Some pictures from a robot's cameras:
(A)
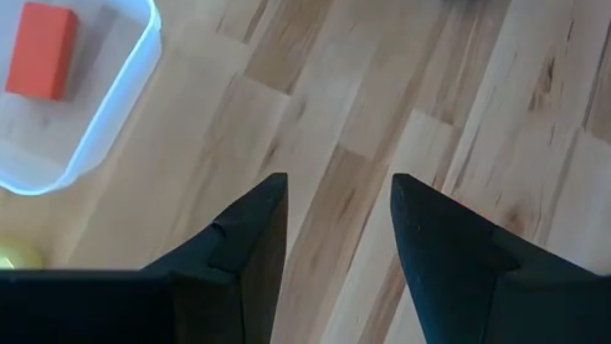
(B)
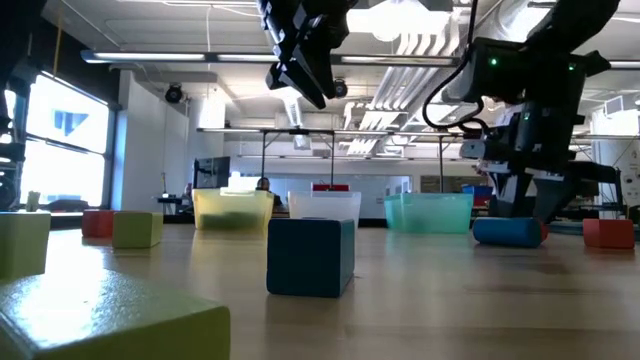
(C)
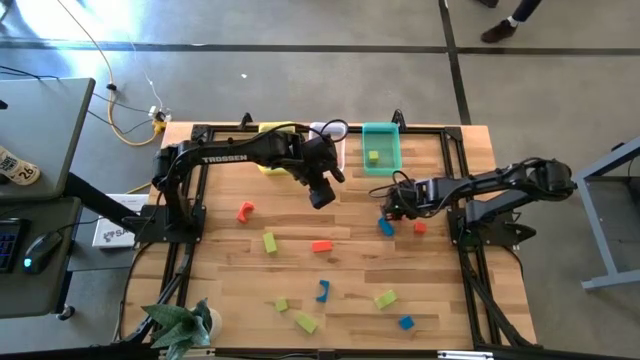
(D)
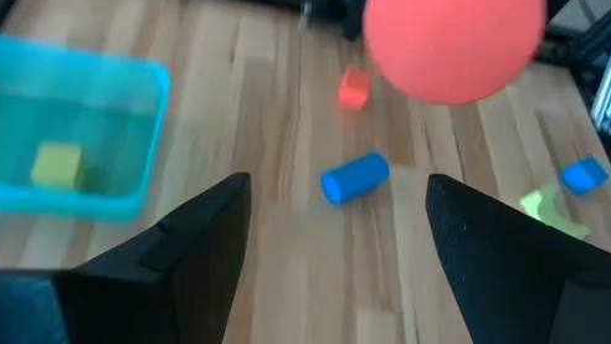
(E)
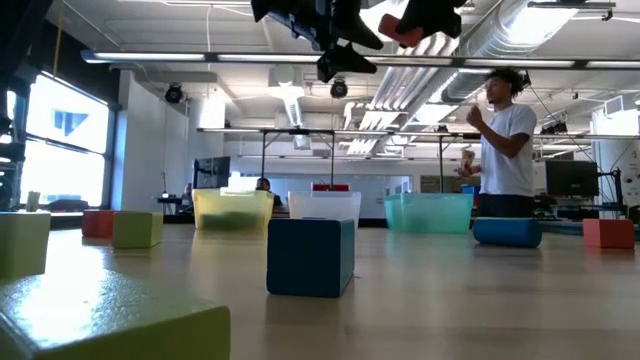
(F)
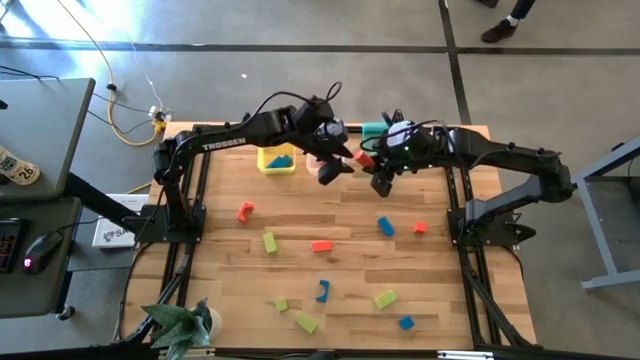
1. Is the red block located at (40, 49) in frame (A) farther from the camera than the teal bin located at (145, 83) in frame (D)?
No
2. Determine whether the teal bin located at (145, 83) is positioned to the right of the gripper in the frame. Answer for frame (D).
No
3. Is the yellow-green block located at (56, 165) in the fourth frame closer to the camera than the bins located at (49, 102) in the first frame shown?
No
